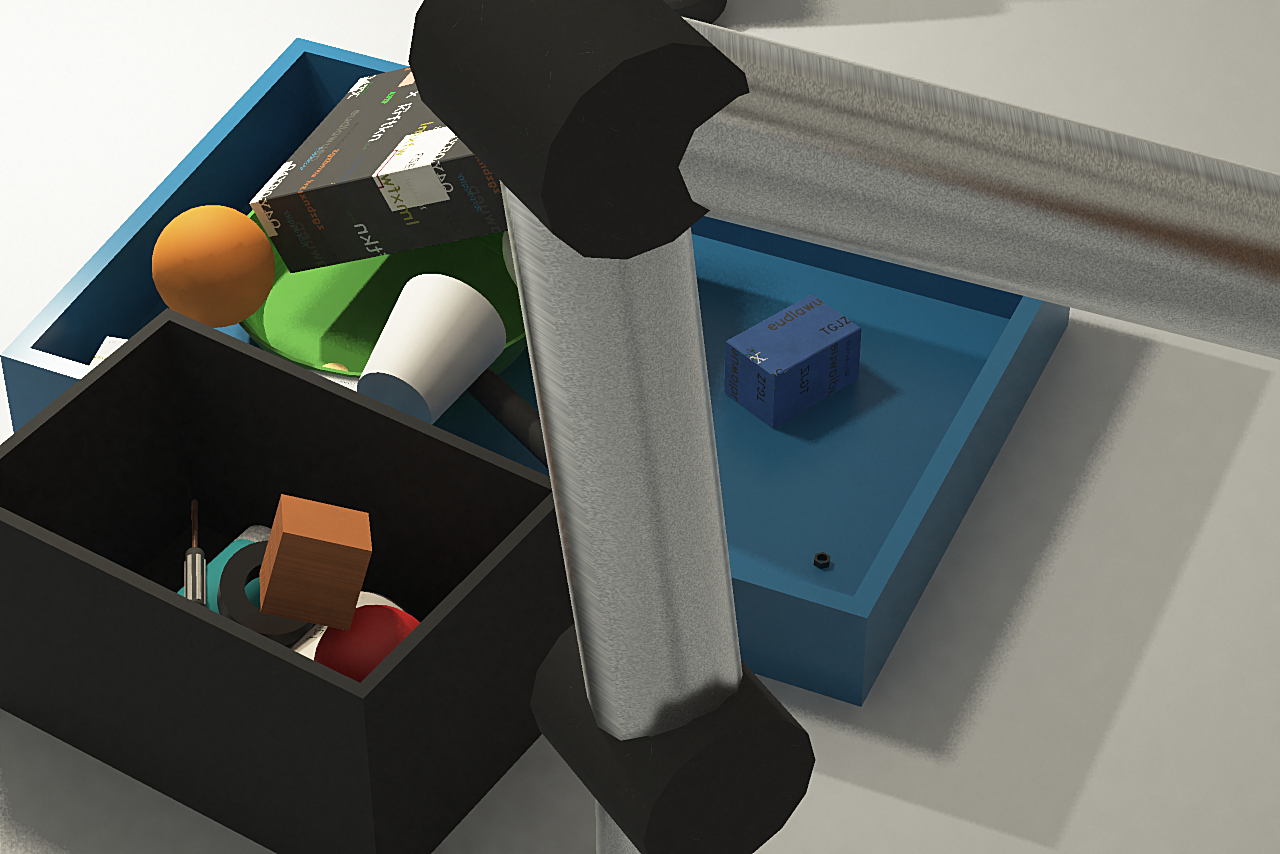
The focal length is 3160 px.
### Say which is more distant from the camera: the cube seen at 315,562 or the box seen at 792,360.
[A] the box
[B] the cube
[A] the box

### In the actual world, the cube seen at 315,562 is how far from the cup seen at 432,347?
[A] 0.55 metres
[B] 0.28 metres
[B] 0.28 metres

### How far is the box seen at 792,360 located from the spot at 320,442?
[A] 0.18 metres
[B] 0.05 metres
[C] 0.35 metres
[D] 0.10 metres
[C] 0.35 metres

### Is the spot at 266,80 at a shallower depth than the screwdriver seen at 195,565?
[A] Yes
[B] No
[B] No

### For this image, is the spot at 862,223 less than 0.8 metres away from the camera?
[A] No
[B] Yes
[A] No

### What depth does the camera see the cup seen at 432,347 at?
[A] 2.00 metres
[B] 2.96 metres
[A] 2.00 metres

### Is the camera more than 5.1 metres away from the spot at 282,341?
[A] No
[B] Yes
[A] No

